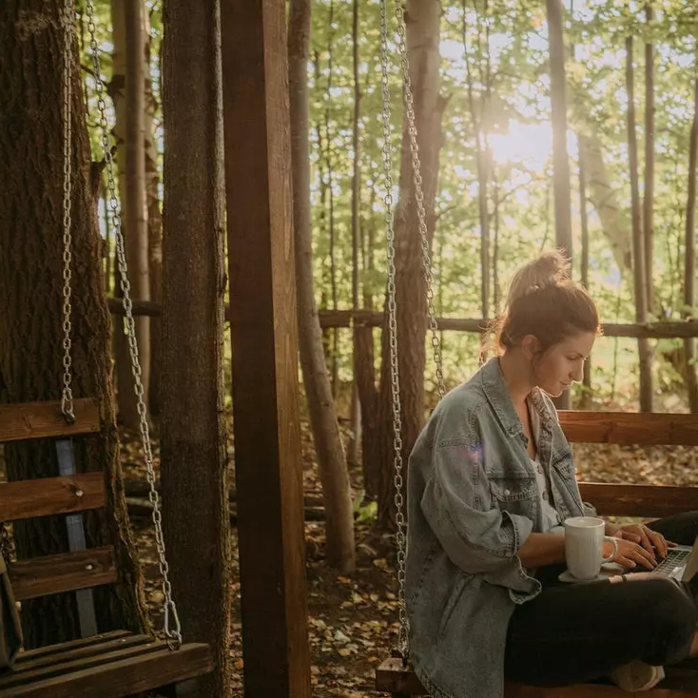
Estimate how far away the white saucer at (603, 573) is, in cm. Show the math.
Opposite edges: (557, 576), (622, 568)
Physical size ≈ 18.9 cm
Size in the image = √((622 − 557)² + (576 − 568)²) = 65 px
Focal length ≈ 960 px
Depth = focal length × physical size ÷ size in the image = 960 × 18.9 ÷ 65 = 279.1 cm
